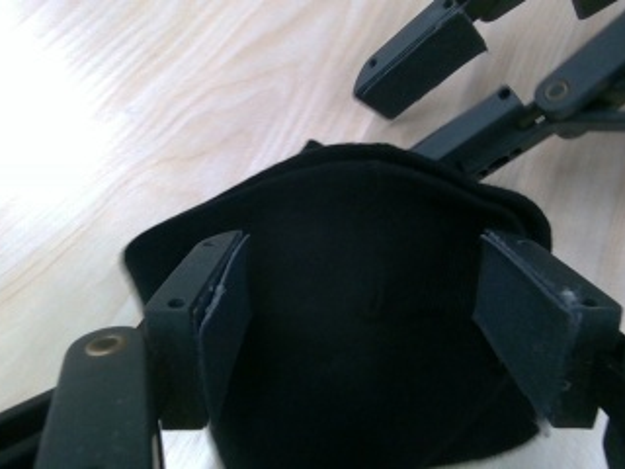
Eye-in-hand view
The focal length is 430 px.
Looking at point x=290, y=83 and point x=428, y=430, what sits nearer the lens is point x=428, y=430.
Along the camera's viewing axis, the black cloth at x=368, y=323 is 9.4 cm out.
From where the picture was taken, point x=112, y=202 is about 14.5 cm away.
